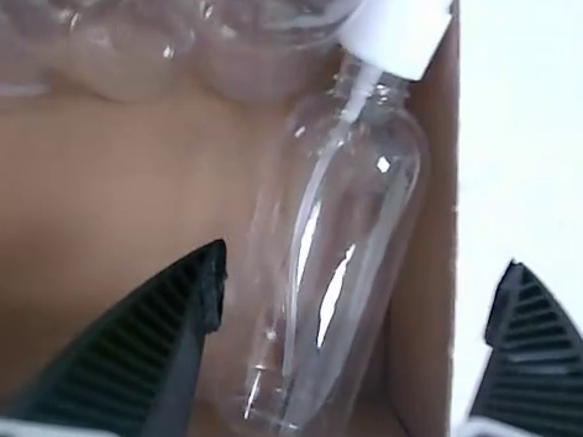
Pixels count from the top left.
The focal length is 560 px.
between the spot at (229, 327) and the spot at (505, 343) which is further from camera spot at (229, 327)
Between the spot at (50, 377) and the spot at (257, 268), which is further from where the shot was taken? spot at (257, 268)
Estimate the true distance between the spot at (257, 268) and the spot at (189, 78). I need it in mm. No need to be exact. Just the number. 71
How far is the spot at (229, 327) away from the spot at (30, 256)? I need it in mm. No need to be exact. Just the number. 74
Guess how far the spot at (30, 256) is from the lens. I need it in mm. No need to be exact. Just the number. 190
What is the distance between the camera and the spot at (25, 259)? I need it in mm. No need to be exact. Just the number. 190
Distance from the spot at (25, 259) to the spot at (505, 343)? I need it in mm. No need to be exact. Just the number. 157
